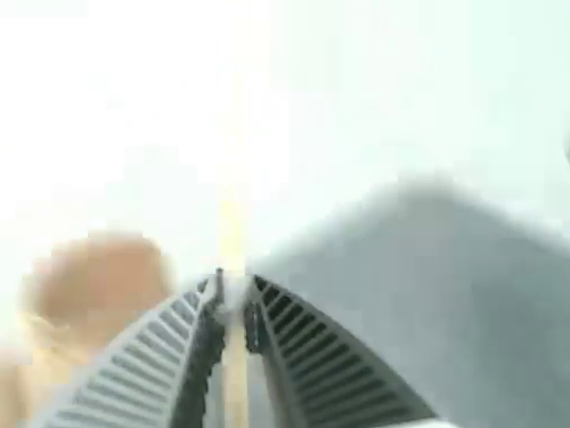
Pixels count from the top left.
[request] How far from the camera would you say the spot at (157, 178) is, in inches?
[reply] 19.1 in
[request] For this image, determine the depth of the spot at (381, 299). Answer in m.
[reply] 0.591 m
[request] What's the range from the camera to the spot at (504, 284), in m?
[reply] 0.609 m
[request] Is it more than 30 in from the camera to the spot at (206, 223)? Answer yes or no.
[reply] no
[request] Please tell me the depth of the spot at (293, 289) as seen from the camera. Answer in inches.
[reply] 23.9 in
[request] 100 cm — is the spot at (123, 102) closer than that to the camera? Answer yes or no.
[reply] yes
